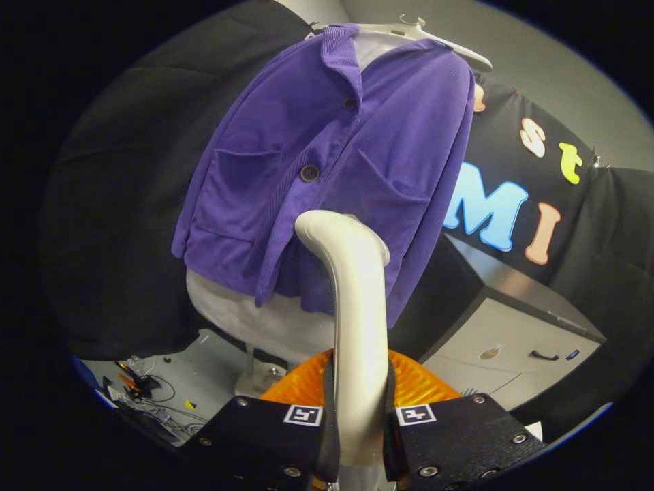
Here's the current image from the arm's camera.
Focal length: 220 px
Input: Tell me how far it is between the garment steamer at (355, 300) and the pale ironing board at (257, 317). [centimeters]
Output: 23.3
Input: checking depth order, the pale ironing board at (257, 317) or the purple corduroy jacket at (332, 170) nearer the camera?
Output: purple corduroy jacket
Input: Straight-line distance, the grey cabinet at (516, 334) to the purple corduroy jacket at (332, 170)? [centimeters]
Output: 40.8
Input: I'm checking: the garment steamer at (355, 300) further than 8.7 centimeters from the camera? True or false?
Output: True
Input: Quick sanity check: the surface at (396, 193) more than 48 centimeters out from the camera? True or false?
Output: False
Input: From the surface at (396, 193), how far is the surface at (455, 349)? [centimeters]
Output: 30.3
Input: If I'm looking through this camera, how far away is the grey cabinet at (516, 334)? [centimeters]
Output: 24.4
